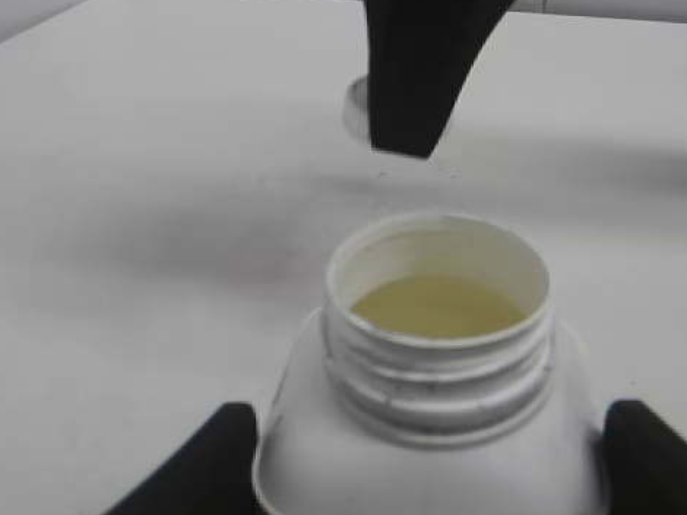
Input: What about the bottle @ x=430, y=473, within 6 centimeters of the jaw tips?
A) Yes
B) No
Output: A
